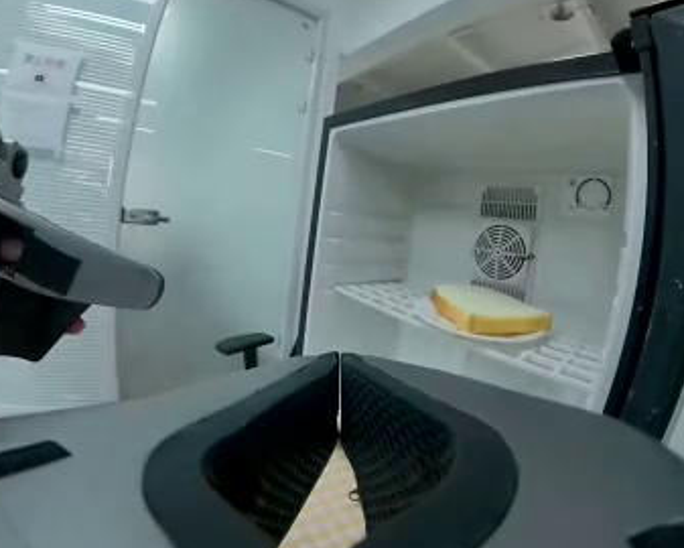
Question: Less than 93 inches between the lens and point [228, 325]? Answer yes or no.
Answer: Yes.

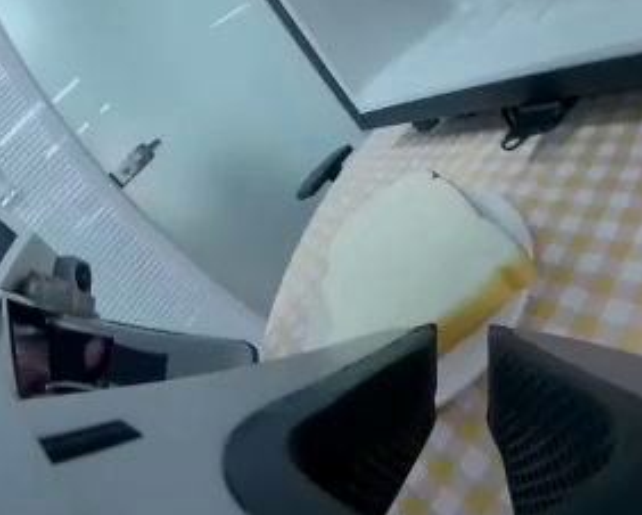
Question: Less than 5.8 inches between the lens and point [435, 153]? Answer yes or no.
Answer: No.

